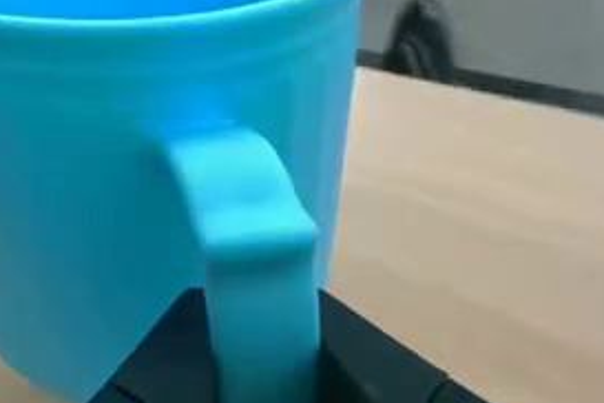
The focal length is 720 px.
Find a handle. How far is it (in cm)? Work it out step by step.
Pixel: (253, 222)
Opposite edges: (208, 312), (315, 295)
Size in pixels = sqrt((315 - 208)^2 + (312 - 295)^2) = 108 px
True size ≈ 1.2 cm
Distance = focal length * true size / size in pixels = 720 * 1.2 / 108 = 8.0 cm
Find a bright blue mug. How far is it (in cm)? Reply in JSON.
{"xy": [89, 118], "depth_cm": 9.6}
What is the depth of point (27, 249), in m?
0.112
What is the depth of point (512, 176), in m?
0.252
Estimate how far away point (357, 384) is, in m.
0.076
